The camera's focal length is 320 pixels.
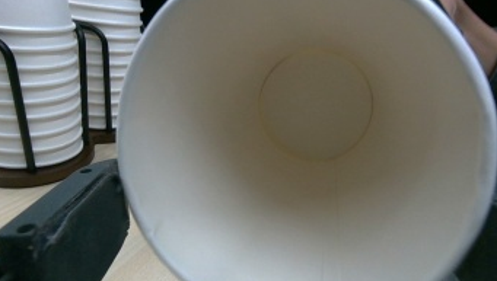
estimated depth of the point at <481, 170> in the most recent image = 6 cm
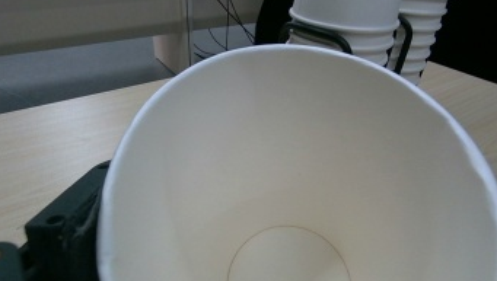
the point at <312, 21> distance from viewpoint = 24 cm
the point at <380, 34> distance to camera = 24 cm
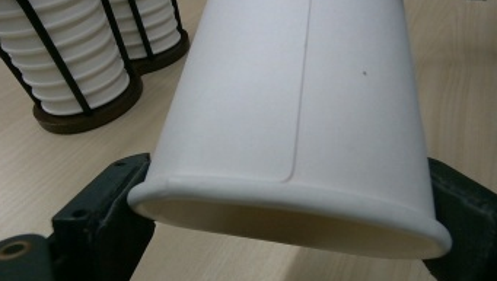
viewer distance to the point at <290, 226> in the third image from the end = 11 cm
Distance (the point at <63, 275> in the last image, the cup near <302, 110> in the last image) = 6 cm
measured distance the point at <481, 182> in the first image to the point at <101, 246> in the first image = 9 cm
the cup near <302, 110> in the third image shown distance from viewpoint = 6 cm
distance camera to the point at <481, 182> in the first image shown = 6 cm
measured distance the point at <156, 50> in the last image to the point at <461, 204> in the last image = 34 cm
